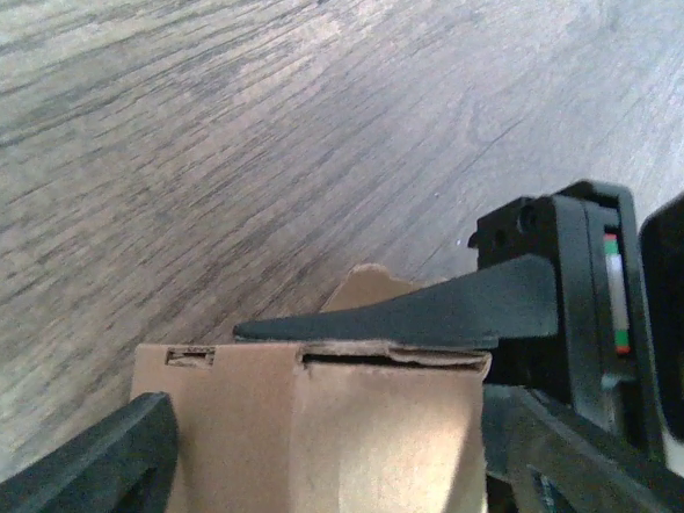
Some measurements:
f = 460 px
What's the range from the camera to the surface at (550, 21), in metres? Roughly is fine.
0.29m
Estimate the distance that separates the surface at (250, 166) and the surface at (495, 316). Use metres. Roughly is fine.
0.11m
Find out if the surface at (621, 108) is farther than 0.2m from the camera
Yes
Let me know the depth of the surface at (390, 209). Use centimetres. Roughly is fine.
21cm
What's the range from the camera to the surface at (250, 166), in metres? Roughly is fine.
0.17m
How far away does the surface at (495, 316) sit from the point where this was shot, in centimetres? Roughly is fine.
11cm
